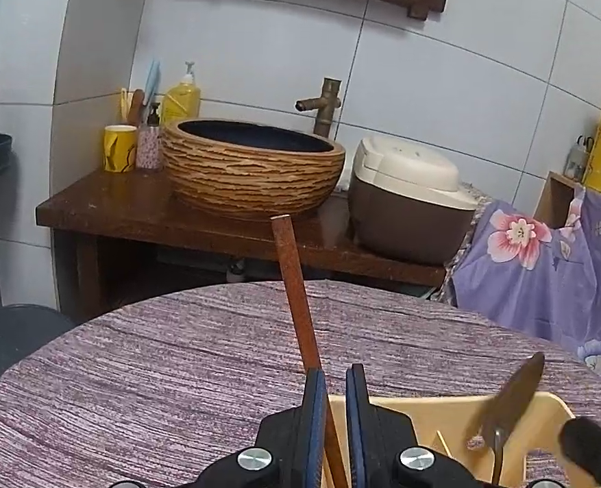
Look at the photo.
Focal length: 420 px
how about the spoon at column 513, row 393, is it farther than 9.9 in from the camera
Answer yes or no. No
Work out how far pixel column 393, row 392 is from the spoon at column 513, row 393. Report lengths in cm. 25.0 cm
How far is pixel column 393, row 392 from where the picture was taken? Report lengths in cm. 40.2 cm
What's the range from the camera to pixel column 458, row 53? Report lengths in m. 1.027 m
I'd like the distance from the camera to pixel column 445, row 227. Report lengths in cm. 70.6 cm
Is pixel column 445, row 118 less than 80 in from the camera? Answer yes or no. Yes
